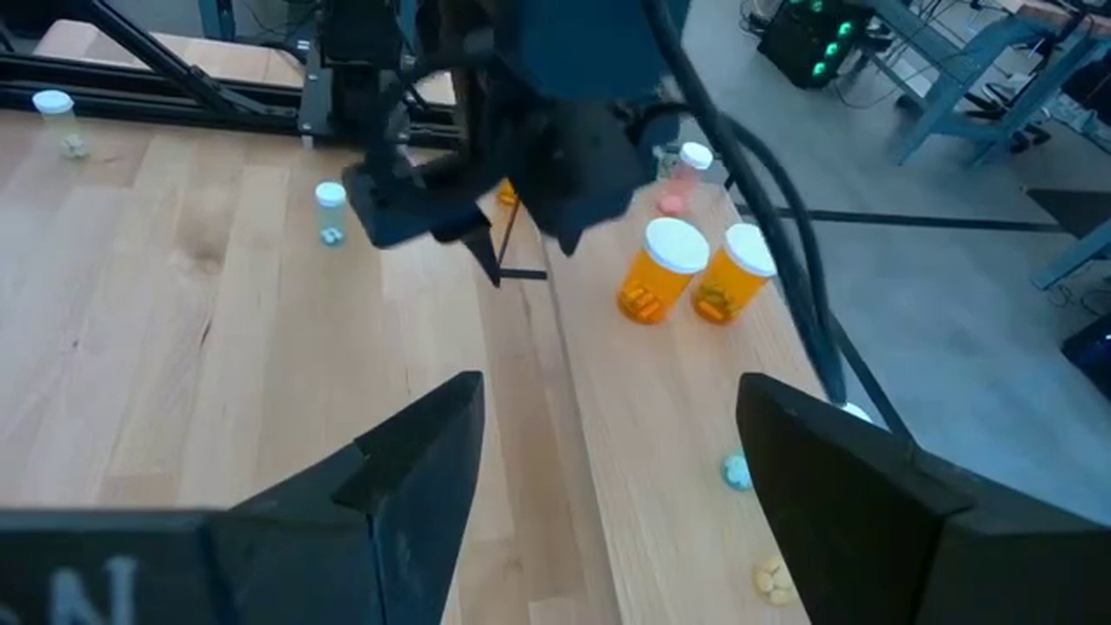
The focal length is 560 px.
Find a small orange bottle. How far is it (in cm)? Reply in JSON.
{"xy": [672, 257], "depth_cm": 36.9}
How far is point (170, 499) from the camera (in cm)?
38.2
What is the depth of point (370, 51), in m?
0.621
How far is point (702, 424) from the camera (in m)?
0.360
